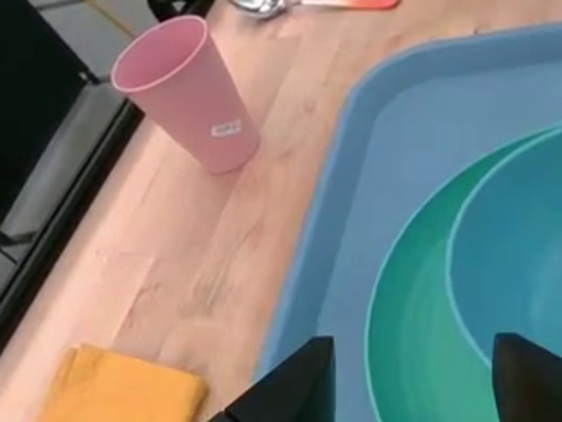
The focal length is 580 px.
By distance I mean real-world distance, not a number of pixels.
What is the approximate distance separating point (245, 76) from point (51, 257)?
9.81 inches

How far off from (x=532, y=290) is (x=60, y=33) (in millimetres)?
2971

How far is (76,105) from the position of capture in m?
2.855

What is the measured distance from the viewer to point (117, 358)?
0.407m

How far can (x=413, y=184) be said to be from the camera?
0.399m

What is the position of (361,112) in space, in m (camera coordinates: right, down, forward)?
(0.064, -0.077, 0.457)

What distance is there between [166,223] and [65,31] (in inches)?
108.07

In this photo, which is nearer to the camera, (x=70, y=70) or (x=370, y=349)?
(x=370, y=349)

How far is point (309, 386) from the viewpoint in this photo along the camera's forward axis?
0.081 meters

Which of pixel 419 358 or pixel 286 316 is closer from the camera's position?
pixel 419 358

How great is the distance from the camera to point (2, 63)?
2.541 meters

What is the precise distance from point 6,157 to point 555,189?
101.36 inches

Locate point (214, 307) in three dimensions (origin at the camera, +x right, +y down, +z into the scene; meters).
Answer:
(-0.046, 0.069, 0.417)

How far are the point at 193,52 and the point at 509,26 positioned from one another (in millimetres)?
255

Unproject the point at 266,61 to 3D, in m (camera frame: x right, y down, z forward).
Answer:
(-0.012, -0.147, 0.594)

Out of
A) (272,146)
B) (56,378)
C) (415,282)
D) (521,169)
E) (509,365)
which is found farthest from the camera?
(272,146)

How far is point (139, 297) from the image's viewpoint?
1.511ft

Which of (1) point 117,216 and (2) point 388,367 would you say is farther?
(1) point 117,216

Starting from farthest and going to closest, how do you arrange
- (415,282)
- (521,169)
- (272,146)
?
(272,146)
(415,282)
(521,169)

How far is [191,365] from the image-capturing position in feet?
1.289

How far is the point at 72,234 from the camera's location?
558 mm

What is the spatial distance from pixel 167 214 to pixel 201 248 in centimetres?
6.4

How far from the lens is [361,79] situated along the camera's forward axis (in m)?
0.467
